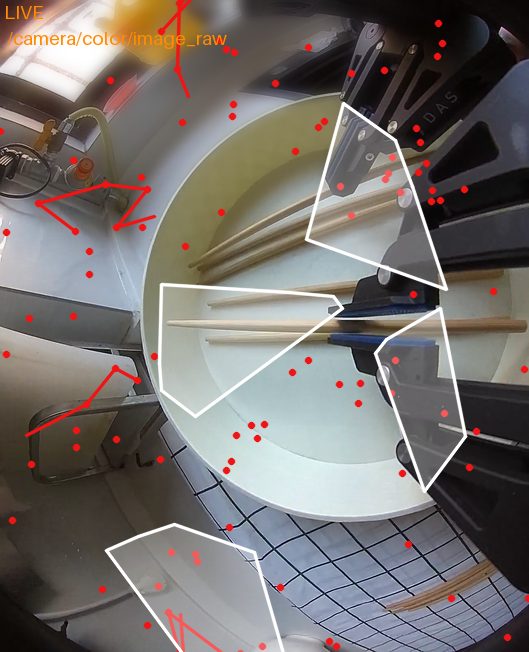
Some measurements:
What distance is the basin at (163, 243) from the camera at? 19.2 centimeters
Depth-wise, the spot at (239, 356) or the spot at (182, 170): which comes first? the spot at (239, 356)
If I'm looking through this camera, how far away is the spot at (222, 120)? 30.1 centimeters
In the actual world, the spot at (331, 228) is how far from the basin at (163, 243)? 13.9 centimeters
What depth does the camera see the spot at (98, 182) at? 28.7 centimeters
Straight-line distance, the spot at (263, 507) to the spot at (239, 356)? 15.4 centimeters
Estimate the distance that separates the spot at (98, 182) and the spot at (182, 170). 15.2 centimeters
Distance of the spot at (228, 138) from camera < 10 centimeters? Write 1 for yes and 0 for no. 0
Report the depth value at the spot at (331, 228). 17.5 centimeters
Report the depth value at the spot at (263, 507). 19.8 centimeters
